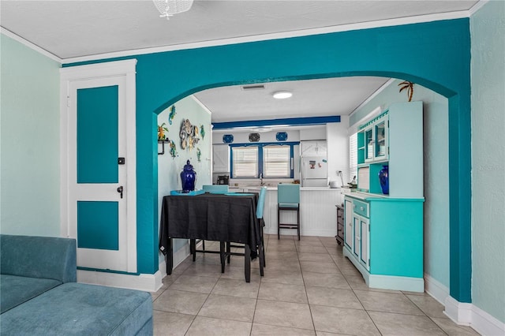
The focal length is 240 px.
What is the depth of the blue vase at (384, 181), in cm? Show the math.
Endpoints: (383, 165), (384, 194)
True size ≈ 34.5 cm
Apparent size = √((384 − 383)² + (194 − 165)²) = 29 px
Depth = focal length × true size ÷ apparent size = 240 × 34.5 ÷ 29 = 285.5 cm
